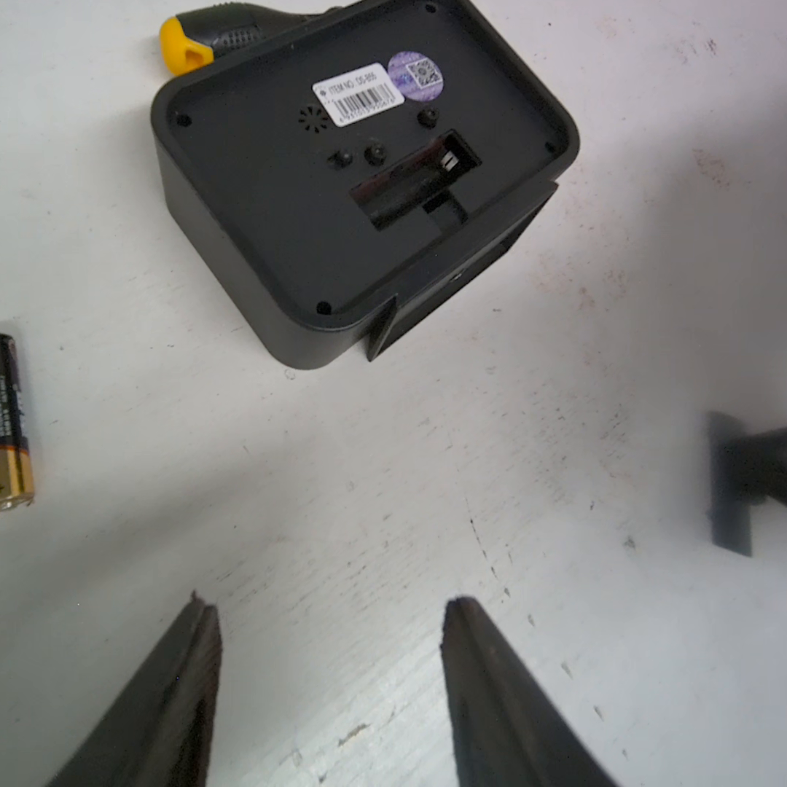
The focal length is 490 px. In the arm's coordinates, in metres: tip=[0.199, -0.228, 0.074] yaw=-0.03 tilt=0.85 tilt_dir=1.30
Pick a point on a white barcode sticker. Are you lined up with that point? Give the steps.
White barcode sticker: pixel (361, 92)
Going straight down, the gripper lands at: (281, 585)
Error right in the picture ≈ 0.018 m
Error up in the picture ≈ 0.160 m
Picture right, in the arm's axes = (cos(yaw), sin(yaw)) = (cos(-0.03), sin(-0.03)) = (1.000, -0.030)
Picture up, in the arm's axes = (-sin(yaw), cos(yaw)) = (0.030, 1.000)
Move = error right × picture right + error up × picture up = 0.018 × (1.000, -0.030) + 0.160 × (0.030, 1.000) = (0.023, 0.159) m
Goal = tip + move = (0.199, -0.228) + (0.023, 0.159) = (0.222, -0.069) m
Distance to move = √(0.023² + 0.159²) = 0.161 m
Lined up (within 0.02 m)? 0.161 ≥ 0.02, so no
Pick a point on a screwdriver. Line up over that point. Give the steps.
Screwdriver: pixel (201, 35)
Going straight down, the gripper lands at: (281, 585)
Error right in the picture ≈ -0.042 m
Error up in the picture ≈ 0.186 m
Picture right, in the arm's axes = (cos(yaw), sin(yaw)) = (cos(-0.03), sin(-0.03)) = (1.000, -0.030)
Picture up, in the arm's axes = (-sin(yaw), cos(yaw)) = (0.030, 1.000)
Move = error right × picture right + error up × picture up = -0.042 × (1.000, -0.030) + 0.186 × (0.030, 1.000) = (-0.036, 0.187) m
Goal = tip + move = (0.199, -0.228) + (-0.036, 0.187) = (0.163, -0.041) m
Distance to move = √((-0.036)² + 0.187²) = 0.190 m
Lined up to begin with (within 0.02 m)? 0.190 ≥ 0.02, so no
